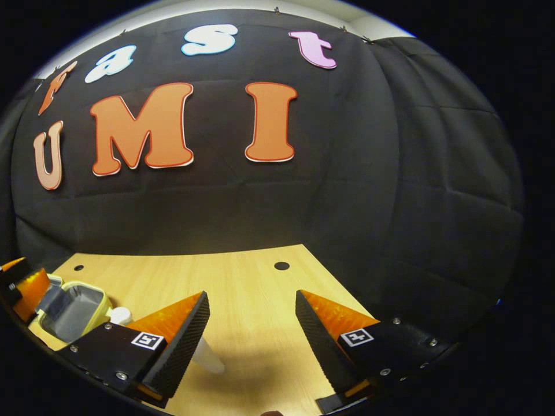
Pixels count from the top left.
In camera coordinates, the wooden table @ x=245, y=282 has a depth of 507 mm.
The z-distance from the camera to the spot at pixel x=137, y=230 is 515 mm.
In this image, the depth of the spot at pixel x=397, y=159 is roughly 576 mm.
